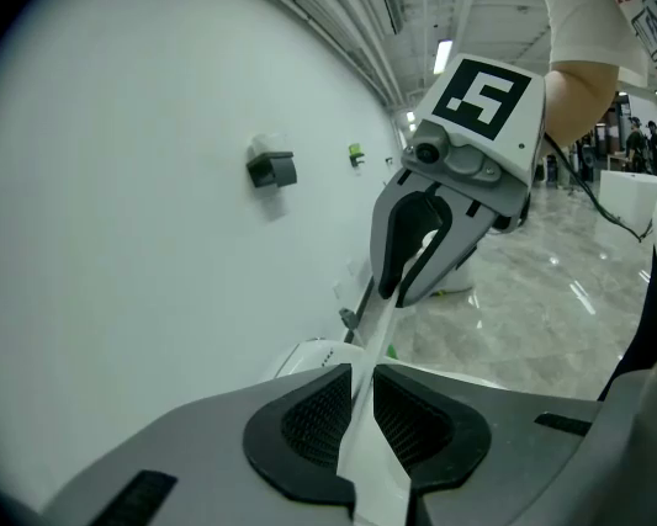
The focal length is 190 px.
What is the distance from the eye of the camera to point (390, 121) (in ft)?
13.85

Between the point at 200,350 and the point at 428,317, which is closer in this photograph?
the point at 200,350

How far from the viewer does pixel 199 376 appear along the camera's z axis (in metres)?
0.42

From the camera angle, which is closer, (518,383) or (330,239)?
(518,383)

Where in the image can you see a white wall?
(143, 269)

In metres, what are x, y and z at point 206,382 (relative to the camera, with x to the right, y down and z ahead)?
(-0.352, 0.323, 0.429)

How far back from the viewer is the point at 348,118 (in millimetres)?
1584

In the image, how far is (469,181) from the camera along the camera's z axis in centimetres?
10.6

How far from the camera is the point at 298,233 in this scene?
86.7cm

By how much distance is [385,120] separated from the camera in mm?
3510

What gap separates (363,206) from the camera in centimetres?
164.1

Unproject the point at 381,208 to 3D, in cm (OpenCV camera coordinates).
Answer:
(4.8, -5.1, 16.5)

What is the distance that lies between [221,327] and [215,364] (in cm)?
10.8

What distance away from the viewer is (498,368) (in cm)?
56.9

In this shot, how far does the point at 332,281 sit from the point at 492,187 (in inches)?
38.72

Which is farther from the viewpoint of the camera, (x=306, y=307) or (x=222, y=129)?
(x=306, y=307)

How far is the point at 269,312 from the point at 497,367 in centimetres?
104.0

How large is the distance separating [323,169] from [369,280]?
93.7cm
